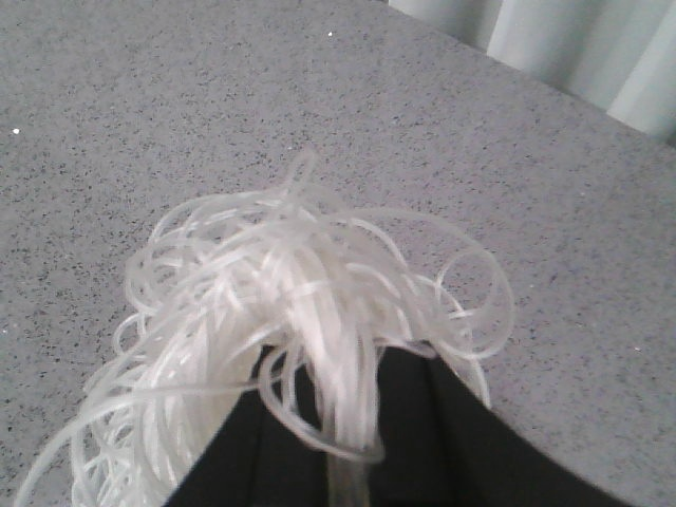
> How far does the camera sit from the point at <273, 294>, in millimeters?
110
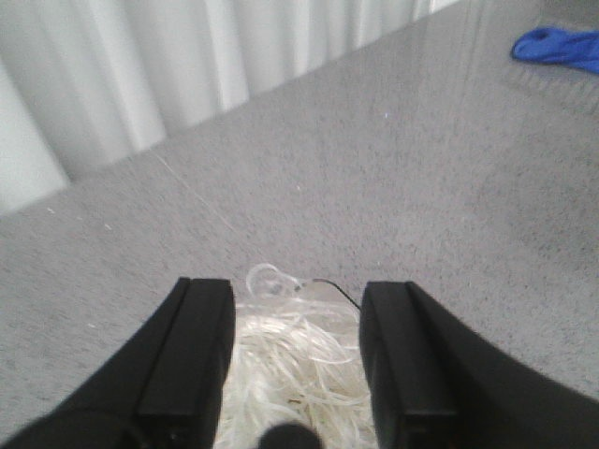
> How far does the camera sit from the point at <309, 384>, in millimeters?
244
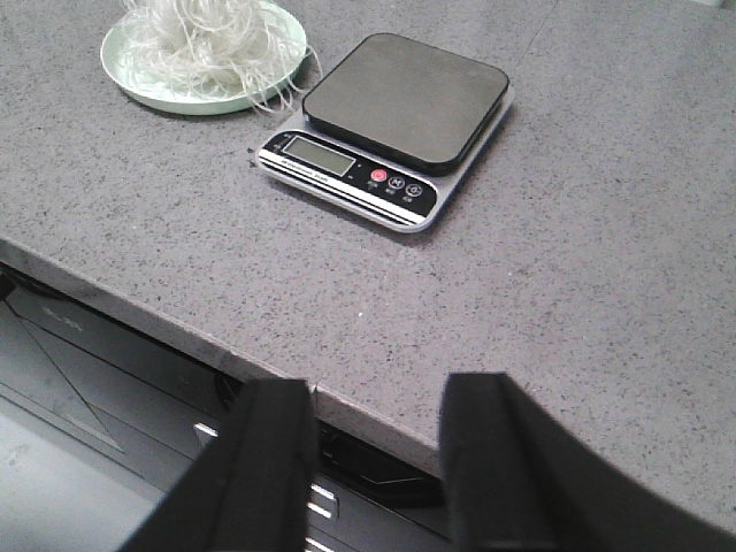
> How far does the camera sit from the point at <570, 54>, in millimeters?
577
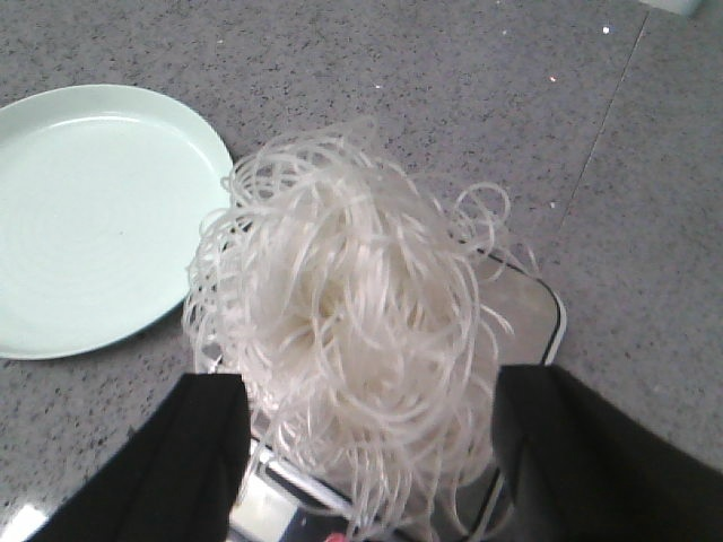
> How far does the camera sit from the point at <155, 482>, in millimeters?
87
